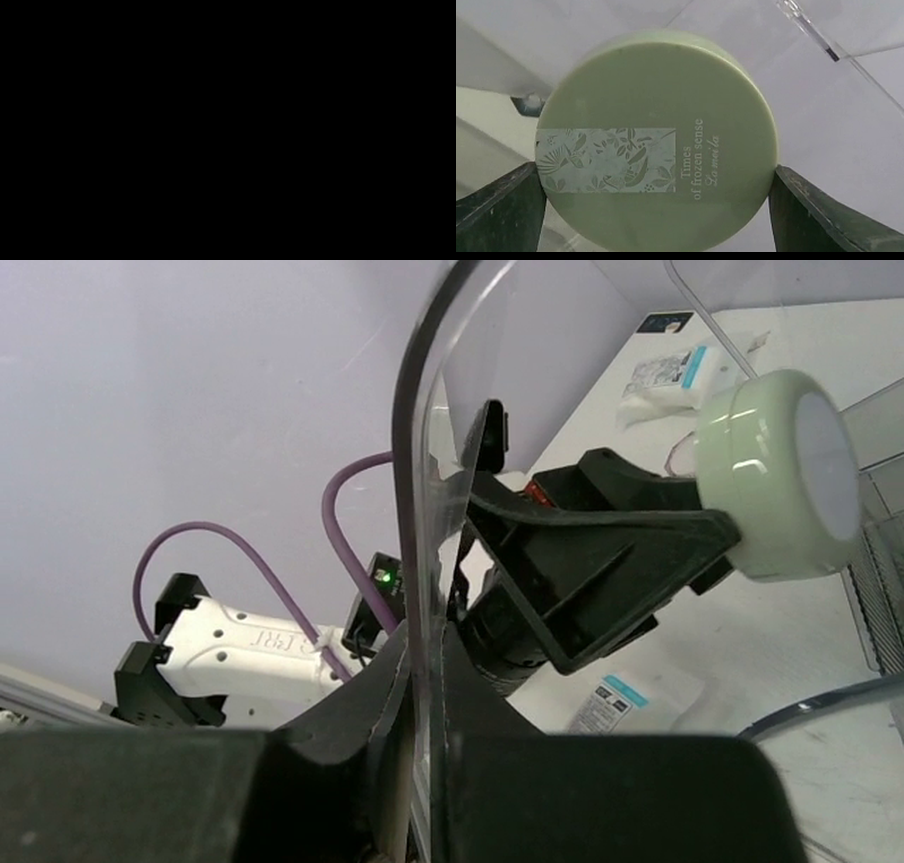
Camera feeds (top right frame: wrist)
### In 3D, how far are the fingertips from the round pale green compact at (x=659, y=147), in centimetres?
1.9 centimetres

